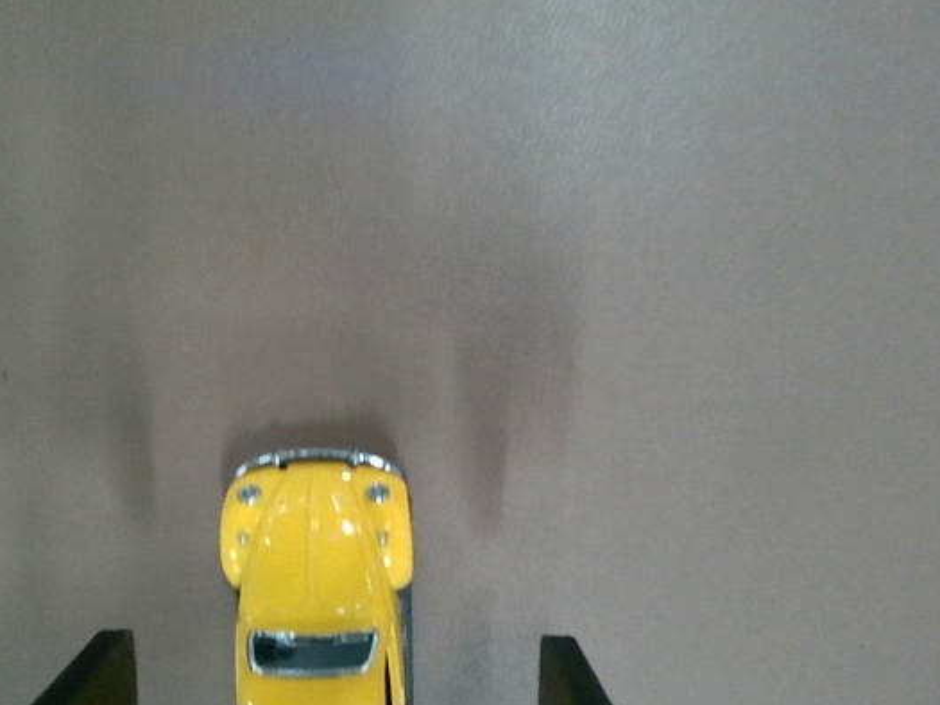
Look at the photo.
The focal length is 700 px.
left/right distance from the fingertips to the yellow beetle car at <316, 543>
In centimetres, please.
left by 0.5 centimeters
Let me know the depth of the yellow beetle car at <316, 543>.
A) 14.7 centimeters
B) 4.5 centimeters
C) 8.1 centimeters
A
